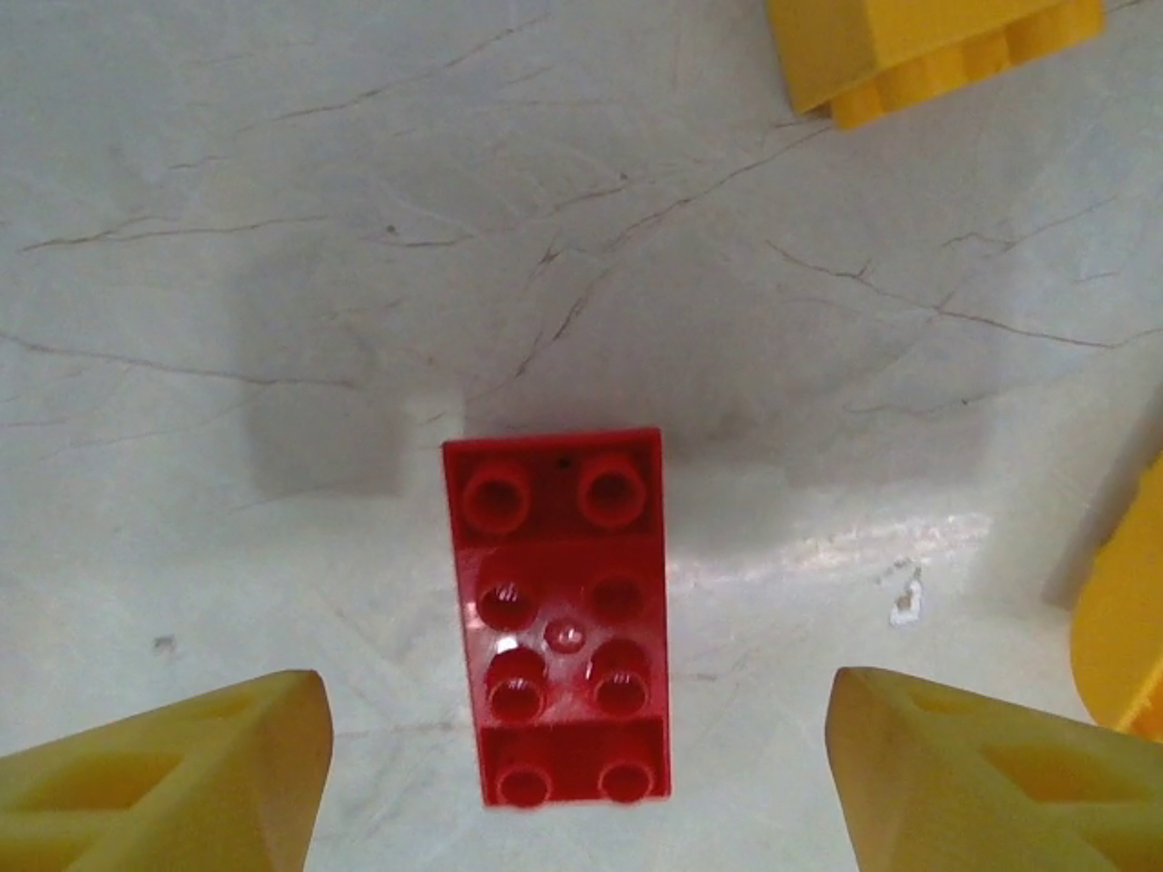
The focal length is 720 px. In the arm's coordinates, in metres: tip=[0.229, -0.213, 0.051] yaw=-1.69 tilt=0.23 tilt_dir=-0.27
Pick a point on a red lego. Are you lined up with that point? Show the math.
Red lego: pixel (558, 549)
Going straight down, the gripper lands at: (572, 650)
Error right in the image: about -0.002 m
Error up in the image: about 0.016 m
Image right, in the arm's axes = (cos(yaw), sin(yaw)) = (cos(-1.69), sin(-1.69)) = (-0.119, -0.993)
Image up, in the arm's axes = (-sin(yaw), cos(yaw)) = (0.993, -0.119)
Move = error right * image right + error up * image up = -0.002 * (-0.119, -0.993) + 0.016 * (0.993, -0.119) = (0.016, 0.000) m
New position = tip + move = (0.229, -0.213) + (0.016, 0.000) = (0.245, -0.213) m
Distance to move = sqrt(0.016^2 + 0.000^2) = 0.016 m
Lined up (within 0.02 m)? 0.016 < 0.02, so yes
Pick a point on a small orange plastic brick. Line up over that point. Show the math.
Small orange plastic brick: pixel (865, 59)
Going straight down, the gripper lands at: (572, 650)
Error right in the image: about 0.034 m
Error up in the image: about 0.079 m
Image right, in the arm's axes = (cos(yaw), sin(yaw)) = (cos(-1.69), sin(-1.69)) = (-0.119, -0.993)
Image up, in the arm's axes = (-sin(yaw), cos(yaw)) = (0.993, -0.119)
Move = error right * image right + error up * image up = 0.034 * (-0.119, -0.993) + 0.079 * (0.993, -0.119) = (0.074, -0.043) m
New position = tip + move = (0.229, -0.213) + (0.074, -0.043) = (0.303, -0.256) m
Distance to move = sqrt(0.074^2 + (-0.043)^2) = 0.086 m
Lined up before moving (within 0.02 m)? 0.086 >= 0.02, so no
